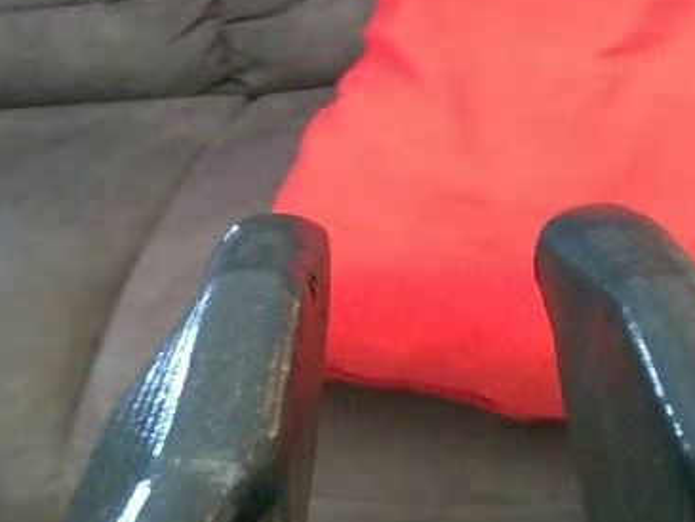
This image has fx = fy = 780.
Q1. For this image, is the camera closer to the point at (96, 168) or not, when compared with the point at (467, 166)? Answer yes or no.
A1. no

Q2. How far is the point at (661, 239) from me, looking through this camera (inches)?
A2. 3.3

Q3. Is the point at (99, 6) or the point at (376, 277) the nearer one?
A3. point at (376, 277)

Q4. Estimate the camera's range to the point at (560, 132). Measure in inches.
A4. 19.6

Q5. Please report the distance between the lens and the point at (516, 214). Measure in inches.
A5. 17.8

